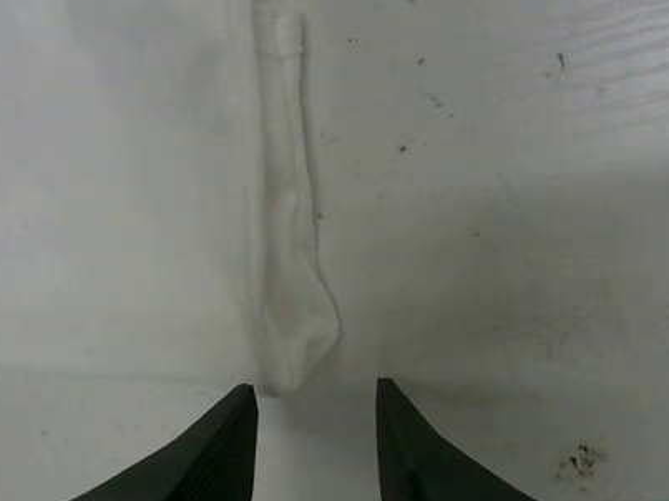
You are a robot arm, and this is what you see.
The scene depth at the surface at (x=527, y=171) is five inches.
From where the picture was taken, the surface at (x=19, y=102) is about eight inches away.
From the camera's viewpoint, the farther of the surface at (x=374, y=100) and the surface at (x=126, y=107) is the surface at (x=126, y=107).
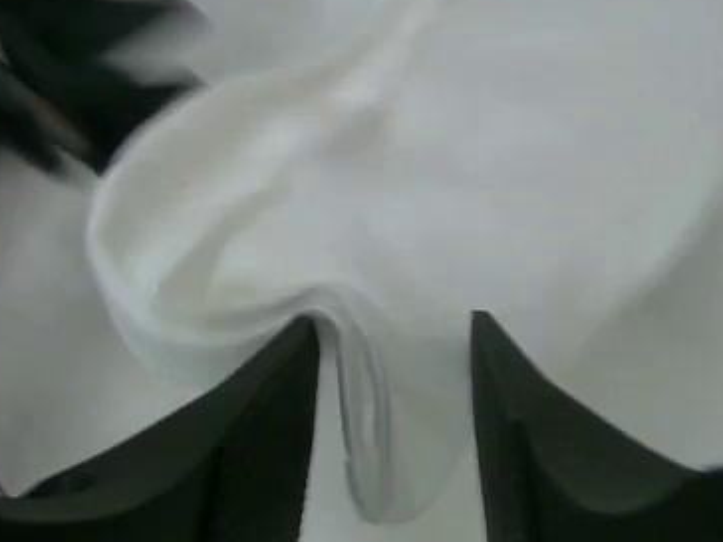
The scene depth at the surface at (x=0, y=324) is twenty-five inches.
From where the picture was taken, the surface at (x=499, y=471) is about four inches away.
From the camera's viewpoint, the farther of the surface at (x=78, y=406) and the surface at (x=684, y=80) is the surface at (x=78, y=406).
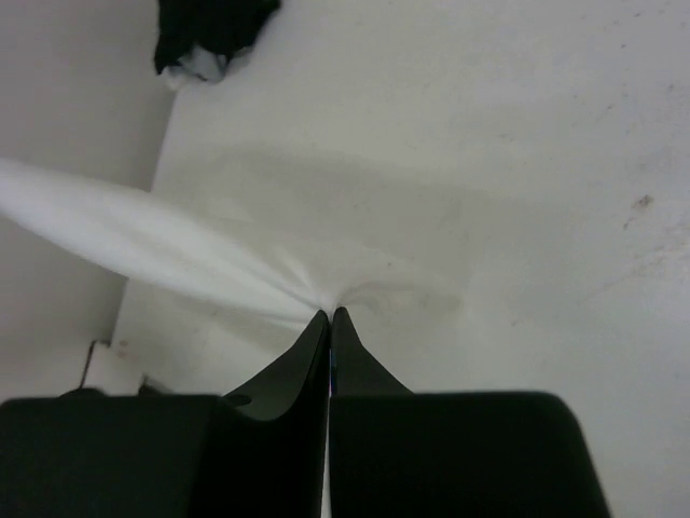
The scene depth at the surface at (x=264, y=189) is twenty inches.
From where the picture was taken, the surface at (x=670, y=417) is about nine inches away.
From the camera's viewpoint, the farther of the surface at (x=415, y=355) and the surface at (x=228, y=434) is the surface at (x=415, y=355).
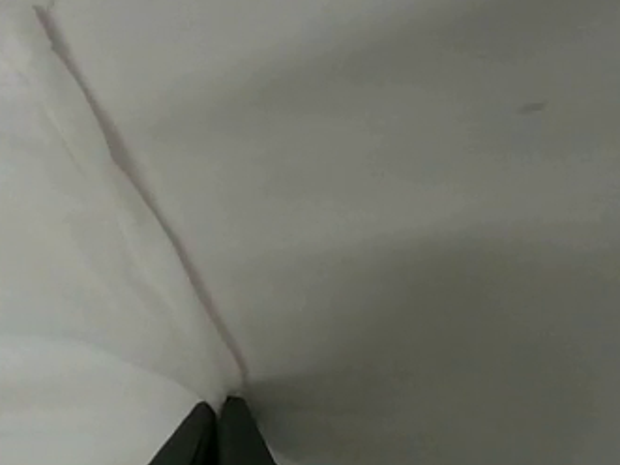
The scene depth at the surface at (x=88, y=4) is six inches.
From where the picture was taken, the surface at (x=298, y=417) is about six inches away.
From the camera's viewpoint, the farther of the surface at (x=218, y=220) and the surface at (x=471, y=104) is the surface at (x=218, y=220).
